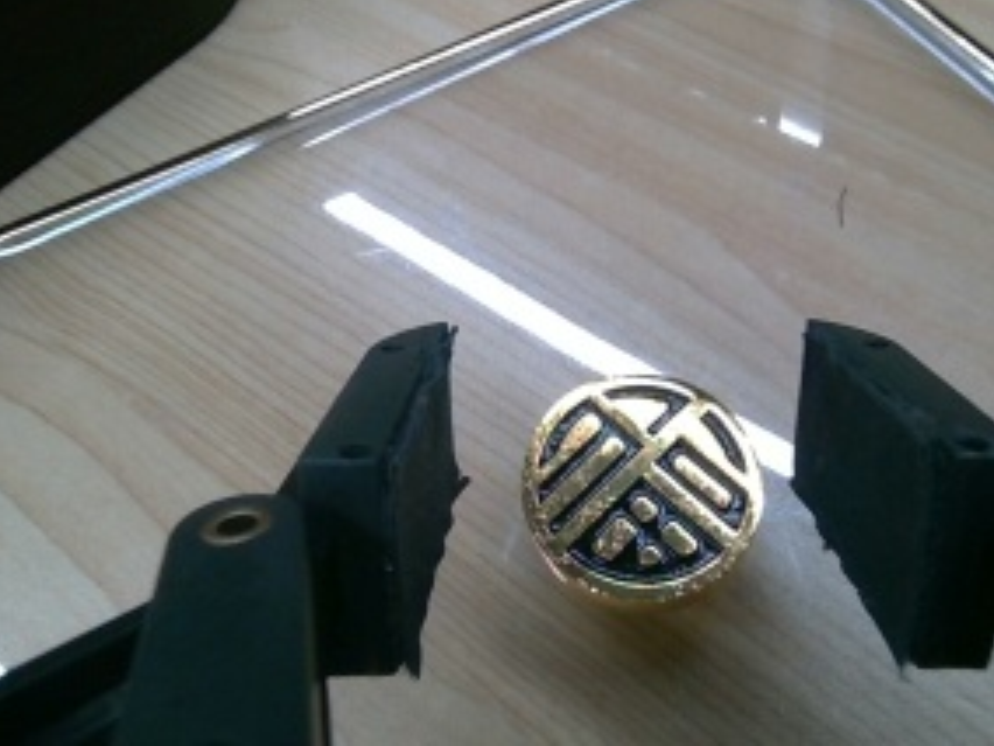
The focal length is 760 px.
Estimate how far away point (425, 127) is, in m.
0.179
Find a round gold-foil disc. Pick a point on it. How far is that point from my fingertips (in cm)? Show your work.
Where the fingertips would meet: pixel (622, 369), depth ≈ 11.2 cm
Round gold-foil disc: pixel (642, 488), depth ≈ 10.3 cm
Forward = object depth - fingertip depth = 10.3 - 11.2 = -0.9 cm
Right of the fingertips ≈ 0.2 cm
Down from the fingertips ≈ 1.6 cm
Straight-line distance = √(forward² + right² + down²) = √((-0.9)² + 0.2² + 1.6²) = 1.8 cm
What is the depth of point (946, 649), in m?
0.073
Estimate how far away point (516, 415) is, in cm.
14.0
